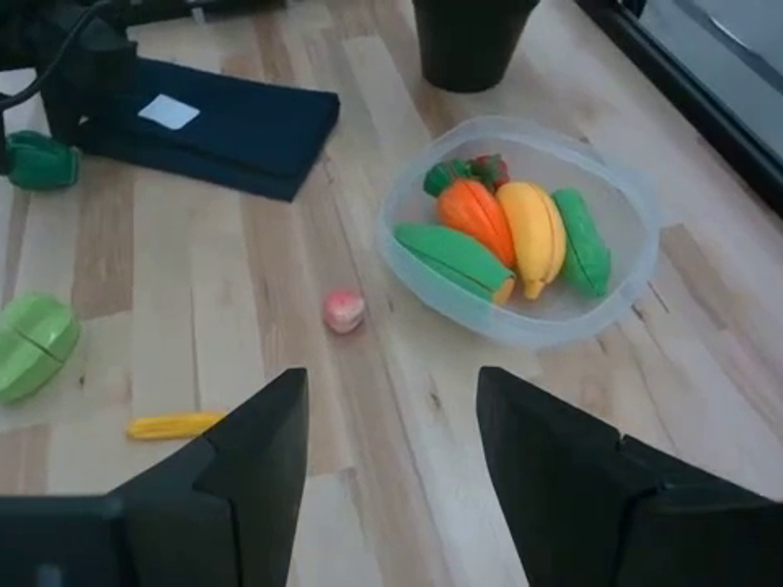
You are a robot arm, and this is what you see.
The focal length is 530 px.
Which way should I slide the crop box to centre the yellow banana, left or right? right
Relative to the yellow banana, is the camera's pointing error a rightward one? no
